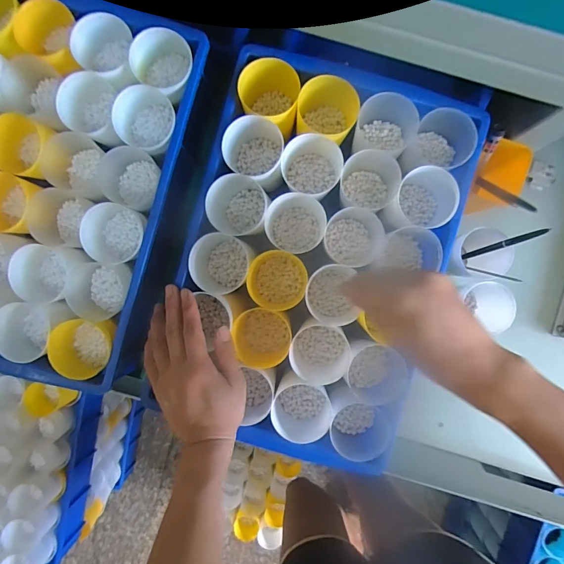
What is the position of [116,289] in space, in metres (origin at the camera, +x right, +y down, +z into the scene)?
(-0.190, 0.009, 0.427)

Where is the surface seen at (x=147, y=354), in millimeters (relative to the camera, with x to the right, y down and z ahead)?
(-136, 74, 378)

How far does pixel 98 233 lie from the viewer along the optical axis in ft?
1.364

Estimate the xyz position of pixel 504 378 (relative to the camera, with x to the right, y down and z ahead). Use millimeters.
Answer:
(154, 67, 257)

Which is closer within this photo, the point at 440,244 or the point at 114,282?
the point at 440,244

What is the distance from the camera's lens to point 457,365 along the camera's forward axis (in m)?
0.255

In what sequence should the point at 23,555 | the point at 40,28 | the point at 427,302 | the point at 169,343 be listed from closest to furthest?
the point at 427,302
the point at 169,343
the point at 40,28
the point at 23,555

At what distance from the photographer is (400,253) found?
43.3 cm

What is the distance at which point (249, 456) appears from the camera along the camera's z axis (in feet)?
3.035

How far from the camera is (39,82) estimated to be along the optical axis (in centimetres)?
42.5

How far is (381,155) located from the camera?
38.3cm

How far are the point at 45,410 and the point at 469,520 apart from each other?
101.6cm

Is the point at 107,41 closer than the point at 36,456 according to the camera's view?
Yes

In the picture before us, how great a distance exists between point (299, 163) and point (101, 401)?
678mm

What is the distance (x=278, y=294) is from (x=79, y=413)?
0.539 metres

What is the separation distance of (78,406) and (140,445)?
46.3 centimetres

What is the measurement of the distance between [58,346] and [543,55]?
1.752 feet

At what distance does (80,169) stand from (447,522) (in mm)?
1148

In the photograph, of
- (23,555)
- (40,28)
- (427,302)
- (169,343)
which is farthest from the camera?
(23,555)

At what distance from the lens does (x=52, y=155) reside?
1.329ft

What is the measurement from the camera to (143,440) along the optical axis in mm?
1125

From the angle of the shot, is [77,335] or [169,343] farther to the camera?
[77,335]

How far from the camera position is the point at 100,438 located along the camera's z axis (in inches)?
33.07
